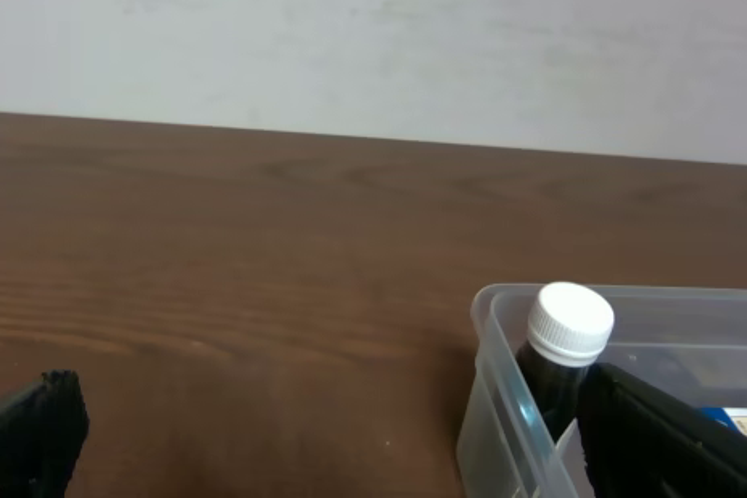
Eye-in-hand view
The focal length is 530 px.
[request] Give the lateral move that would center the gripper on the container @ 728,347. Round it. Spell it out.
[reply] right twenty-one centimetres
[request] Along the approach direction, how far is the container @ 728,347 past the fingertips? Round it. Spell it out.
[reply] fourteen centimetres
